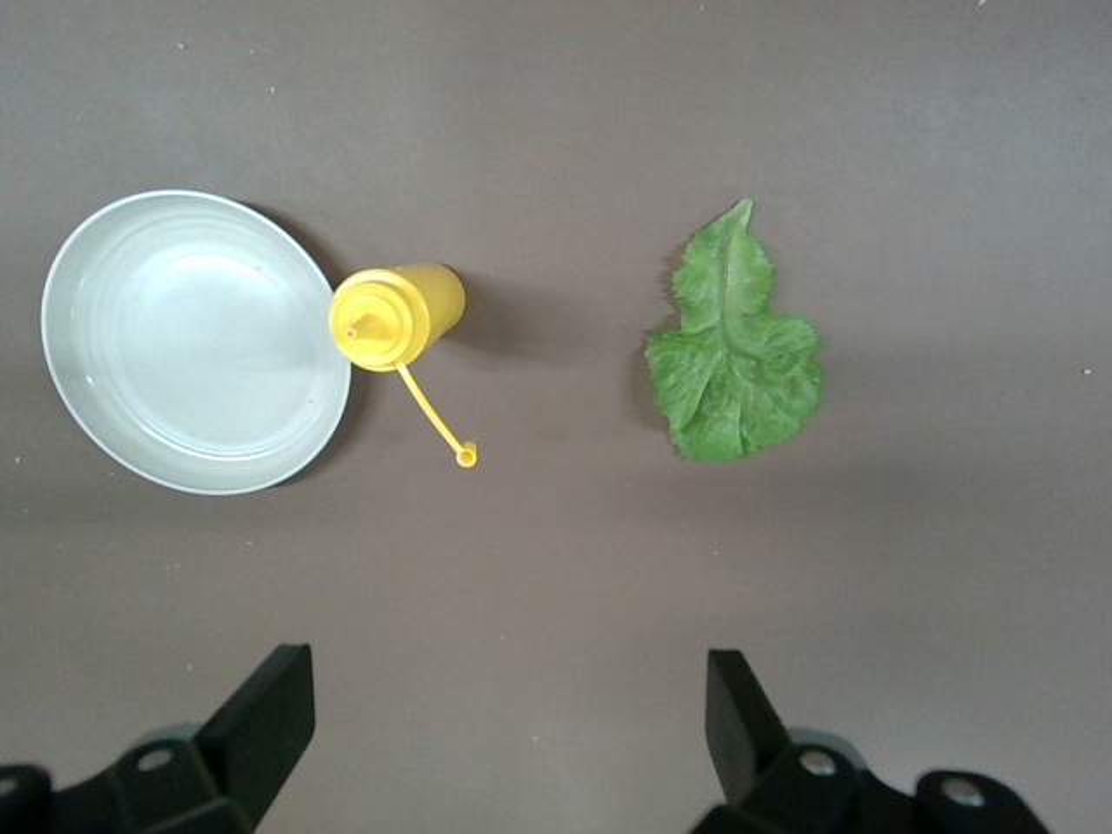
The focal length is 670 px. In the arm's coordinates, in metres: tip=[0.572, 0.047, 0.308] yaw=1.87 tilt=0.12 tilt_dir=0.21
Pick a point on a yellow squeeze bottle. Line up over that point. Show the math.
Yellow squeeze bottle: at (388, 313)
Going straight down, the gripper lands at: (544, 400)
Gap right in the picture ~ -0.064 m
Gap up in the picture ~ 0.073 m
Picture right, in the arm's axes = (cos(yaw), sin(yaw)) = (cos(1.87), sin(1.87)) = (-0.295, 0.956)
Picture up, in the arm's axes = (-sin(yaw), cos(yaw)) = (-0.956, -0.295)
Move = gap right * picture right + gap up * picture up = -0.064 * (-0.295, 0.956) + 0.073 * (-0.956, -0.295) = (-0.051, -0.083) m
New position = tip + move = (0.572, 0.047) + (-0.051, -0.083) = (0.521, -0.036) m
Distance to move = sqrt((-0.051)**2 + (-0.083)**2) = 0.097 m
Lined up before the move (within 0.02 m)? 0.097 >= 0.02, so no
